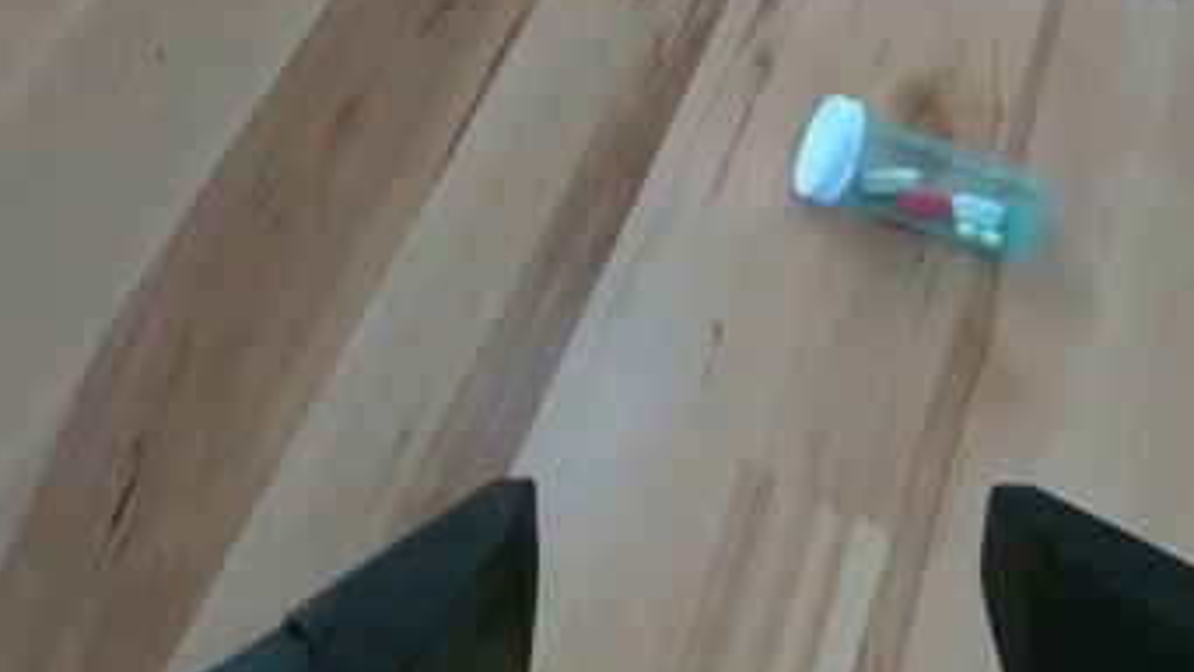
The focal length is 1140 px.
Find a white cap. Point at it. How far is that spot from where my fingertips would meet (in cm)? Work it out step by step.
Where the fingertips would meet: pixel (785, 540), depth ≈ 11.0 cm
White cap: pixel (831, 145), depth ≈ 28.0 cm
Ahead = object depth - fingertip depth = 28.0 - 11.0 = 17.0 cm
Right of the fingertips ≈ 2.7 cm
Down from the fingertips ≈ -6.8 cm
Distance = √(ahead² + right² + down²) = √(17.0² + 2.7² + (-6.8)²) = 18.5 cm
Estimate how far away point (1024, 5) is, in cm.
34.0
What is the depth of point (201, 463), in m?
0.230
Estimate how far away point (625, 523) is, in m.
0.251
